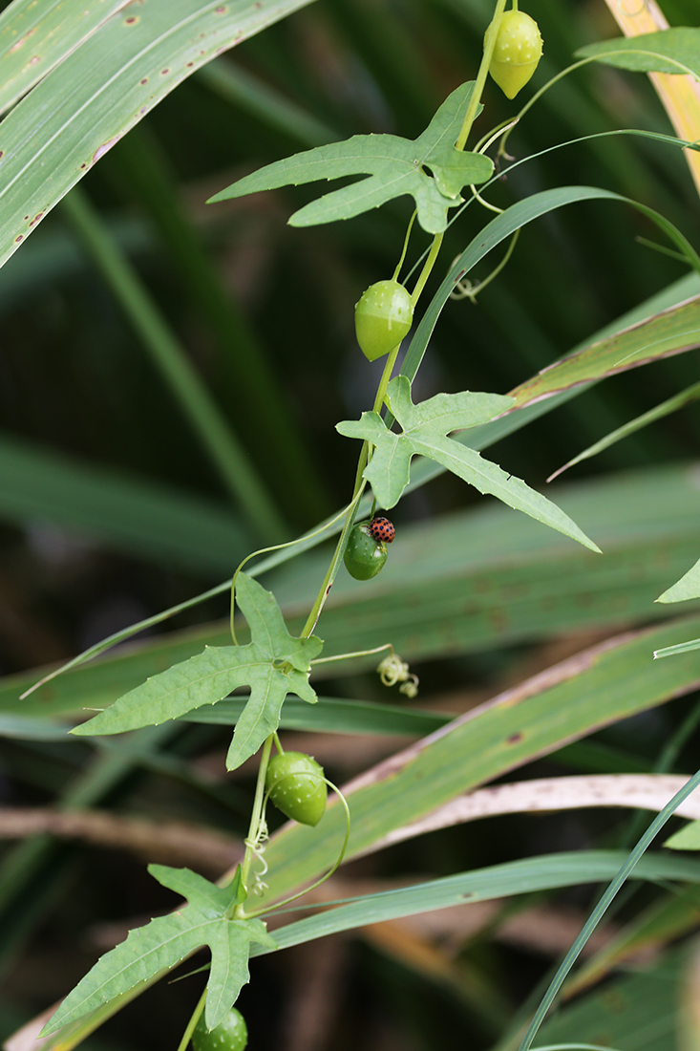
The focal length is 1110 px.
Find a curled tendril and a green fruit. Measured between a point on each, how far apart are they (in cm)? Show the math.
Curled tendril: pixel (261, 859), depth ≈ 23.8 cm
Green fruit: pixel (515, 52), depth ≈ 22.9 cm
Gap in the image plane ≈ 17.8 cm
Depth gap = 23.8 - 22.9 = 0.9 cm
Distance = √(gap in the image plane² + depth gap²) = √(17.8² + 0.9²) = 17.8 cm
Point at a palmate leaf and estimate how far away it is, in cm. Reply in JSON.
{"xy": [384, 170], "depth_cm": 22.3}
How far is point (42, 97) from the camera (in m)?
0.261
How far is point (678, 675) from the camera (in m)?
0.351
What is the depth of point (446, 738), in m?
0.327
